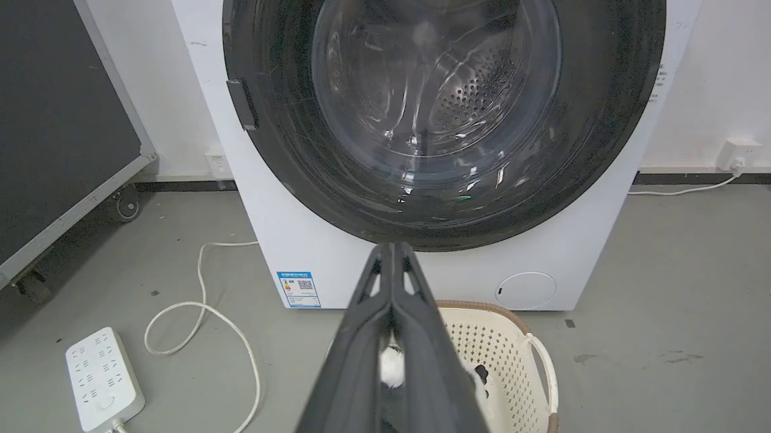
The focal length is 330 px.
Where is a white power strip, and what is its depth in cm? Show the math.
Location: (109, 398)
Endpoints: (75, 396), (133, 372)
Apparent span = sqrt((133 - 75)^2 + (396 - 372)^2) = 63 px
Physical span: about 10.8 cm
Distance = focal length * physical span / apparent span = 330 * 10.8 / 63 = 56.6 cm
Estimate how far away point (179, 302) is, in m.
0.782
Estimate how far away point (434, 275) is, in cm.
61.7
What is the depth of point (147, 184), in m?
1.199
